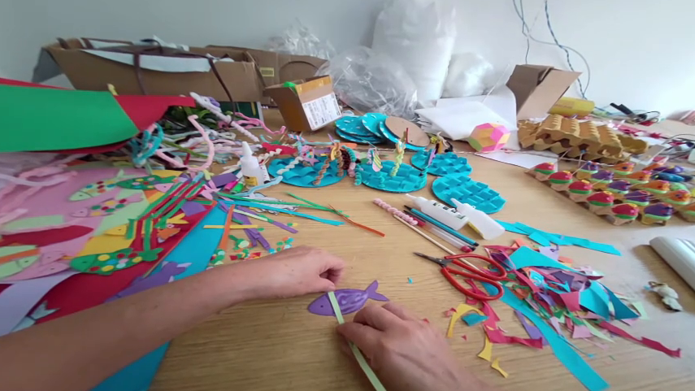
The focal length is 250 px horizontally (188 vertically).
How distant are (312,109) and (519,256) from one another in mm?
579

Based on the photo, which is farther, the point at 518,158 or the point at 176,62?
the point at 518,158

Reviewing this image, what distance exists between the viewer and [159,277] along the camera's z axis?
28.4 centimetres

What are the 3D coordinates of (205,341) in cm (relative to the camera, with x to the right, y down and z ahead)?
(-13.0, 17.9, 23.0)

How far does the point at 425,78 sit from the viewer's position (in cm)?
84.6

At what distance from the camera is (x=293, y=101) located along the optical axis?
61.4 cm

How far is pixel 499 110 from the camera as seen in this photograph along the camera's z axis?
2.631 feet

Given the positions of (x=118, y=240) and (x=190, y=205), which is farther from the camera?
(x=190, y=205)

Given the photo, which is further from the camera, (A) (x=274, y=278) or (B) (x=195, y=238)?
(B) (x=195, y=238)

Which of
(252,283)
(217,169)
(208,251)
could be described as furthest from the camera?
(217,169)

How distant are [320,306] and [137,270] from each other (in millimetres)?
209

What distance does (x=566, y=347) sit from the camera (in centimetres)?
23.0

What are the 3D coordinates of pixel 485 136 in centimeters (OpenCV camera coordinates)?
(34.5, -19.4, 62.7)

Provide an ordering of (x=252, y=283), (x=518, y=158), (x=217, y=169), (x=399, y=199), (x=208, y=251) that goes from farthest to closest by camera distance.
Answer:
(x=518, y=158) → (x=217, y=169) → (x=399, y=199) → (x=208, y=251) → (x=252, y=283)

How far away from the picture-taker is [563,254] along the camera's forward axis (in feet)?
1.147

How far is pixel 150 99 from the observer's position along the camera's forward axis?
50.6 cm

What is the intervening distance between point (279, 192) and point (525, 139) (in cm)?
70.7

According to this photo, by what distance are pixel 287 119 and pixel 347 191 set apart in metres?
0.339

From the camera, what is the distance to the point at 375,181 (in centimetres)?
48.7

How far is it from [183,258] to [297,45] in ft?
2.813

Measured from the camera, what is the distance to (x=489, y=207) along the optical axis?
43.5cm

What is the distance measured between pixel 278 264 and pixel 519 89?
110.0 cm

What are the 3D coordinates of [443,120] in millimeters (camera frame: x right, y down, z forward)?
(274, -278, 730)
